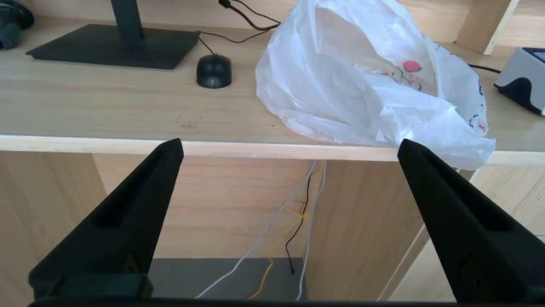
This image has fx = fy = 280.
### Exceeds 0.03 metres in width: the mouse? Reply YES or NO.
YES

